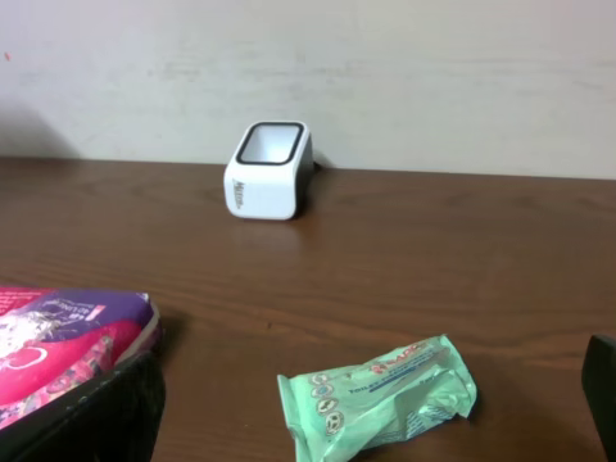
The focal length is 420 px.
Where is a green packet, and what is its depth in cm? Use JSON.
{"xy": [362, 406], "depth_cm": 24.3}
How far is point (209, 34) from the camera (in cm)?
56.6
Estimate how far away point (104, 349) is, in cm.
26.4
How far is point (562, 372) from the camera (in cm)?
29.4
